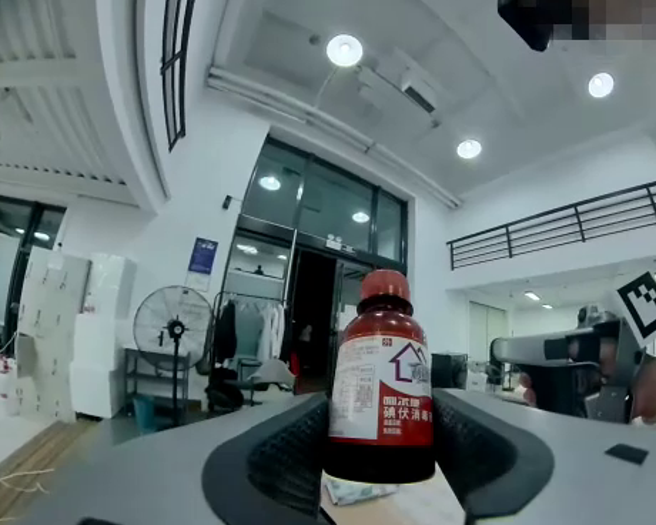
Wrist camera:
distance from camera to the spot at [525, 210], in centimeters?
366.1 cm.
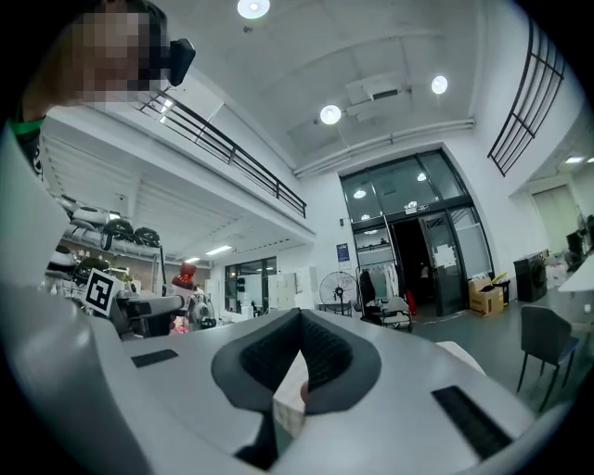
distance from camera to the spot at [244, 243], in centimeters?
437.7 cm.
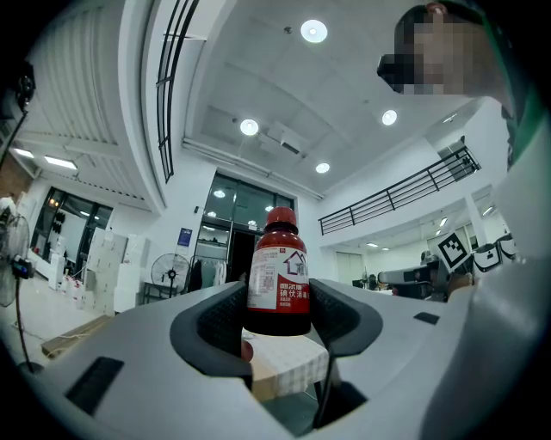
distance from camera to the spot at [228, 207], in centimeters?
440.5 cm.
